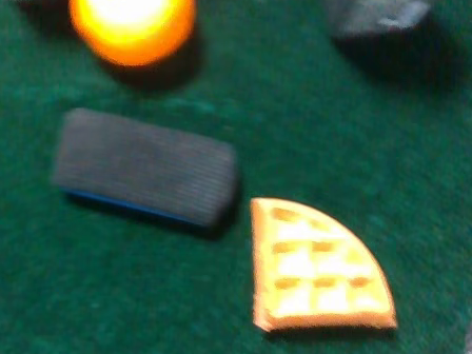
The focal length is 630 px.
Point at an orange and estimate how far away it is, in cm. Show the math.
Pixel: (132, 1)
Edge pixels: (70, 10), (195, 10)
Size in the image = 195 - 70 = 125 px
True size ~ 8.3 cm
Distance = focal length * true size / size in the image = 630 * 8.3 / 125 = 41.8 cm
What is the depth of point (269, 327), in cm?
40.5
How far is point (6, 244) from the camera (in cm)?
43.2
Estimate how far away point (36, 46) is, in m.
0.455
